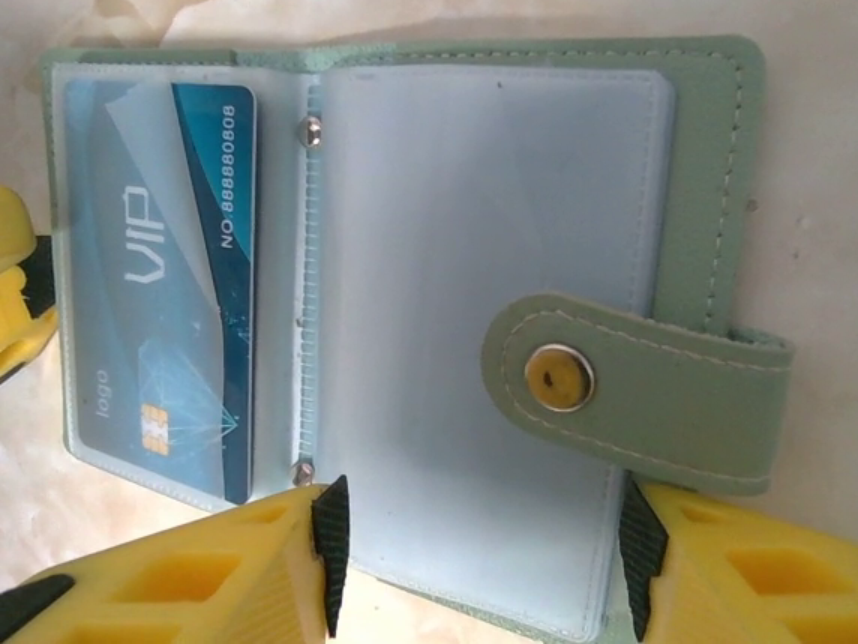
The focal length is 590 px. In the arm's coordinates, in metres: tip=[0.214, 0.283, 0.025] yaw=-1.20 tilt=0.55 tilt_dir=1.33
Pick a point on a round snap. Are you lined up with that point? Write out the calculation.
Round snap: pixel (558, 373)
Where the gripper would land: (511, 484)
Gap right in the image ≈ 0.010 m
Gap up in the image ≈ 0.023 m
Image right, in the arm's axes = (cos(yaw), sin(yaw)) = (cos(-1.20), sin(-1.20)) = (0.362, -0.932)
Image up, in the arm's axes = (-sin(yaw), cos(yaw)) = (0.932, 0.362)
Move = gap right × image right + gap up × image up = 0.010 × (0.362, -0.932) + 0.023 × (0.932, 0.362) = (0.025, -0.001) m
Goal = tip + move = (0.214, 0.283) + (0.025, -0.001) = (0.239, 0.282) m
Distance to move = √(0.025² + (-0.001)²) = 0.025 m
Lined up (within 0.02 m)? 0.025 ≥ 0.02, so no
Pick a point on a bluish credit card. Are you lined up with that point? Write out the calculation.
Bluish credit card: pixel (161, 152)
Where the gripper would land: (511, 484)
Gap right in the image ≈ -0.073 m
Gap up in the image ≈ 0.060 m
Image right, in the arm's axes = (cos(yaw), sin(yaw)) = (cos(-1.20), sin(-1.20)) = (0.362, -0.932)
Image up, in the arm's axes = (-sin(yaw), cos(yaw)) = (0.932, 0.362)
Move = gap right × image right + gap up × image up = -0.073 × (0.362, -0.932) + 0.060 × (0.932, 0.362) = (0.029, 0.090) m
Goal = tip + move = (0.214, 0.283) + (0.029, 0.090) = (0.243, 0.373) m
Distance to move = √(0.029² + 0.090²) = 0.095 m
Lined up (within 0.02 m)? 0.095 ≥ 0.02, so no
